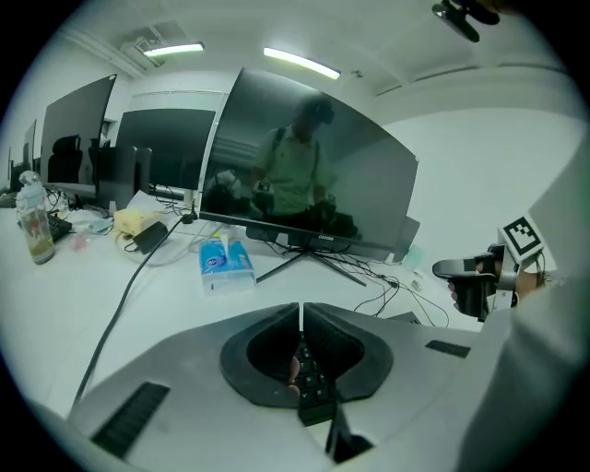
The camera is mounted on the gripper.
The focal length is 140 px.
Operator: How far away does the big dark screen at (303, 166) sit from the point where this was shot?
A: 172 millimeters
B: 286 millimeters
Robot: B
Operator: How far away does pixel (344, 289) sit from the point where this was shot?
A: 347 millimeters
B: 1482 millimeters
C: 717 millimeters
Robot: A
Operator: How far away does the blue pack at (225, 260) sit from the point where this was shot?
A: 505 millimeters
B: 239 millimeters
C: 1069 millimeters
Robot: B
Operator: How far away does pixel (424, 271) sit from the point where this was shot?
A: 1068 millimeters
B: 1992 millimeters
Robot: A
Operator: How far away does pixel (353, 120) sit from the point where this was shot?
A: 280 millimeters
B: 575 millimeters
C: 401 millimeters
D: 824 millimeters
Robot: A
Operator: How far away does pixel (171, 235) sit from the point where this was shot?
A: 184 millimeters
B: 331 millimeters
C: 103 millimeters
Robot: B
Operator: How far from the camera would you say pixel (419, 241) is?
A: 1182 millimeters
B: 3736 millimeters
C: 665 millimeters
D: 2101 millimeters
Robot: A
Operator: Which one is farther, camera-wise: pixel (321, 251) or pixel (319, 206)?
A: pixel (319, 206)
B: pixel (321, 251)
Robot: B
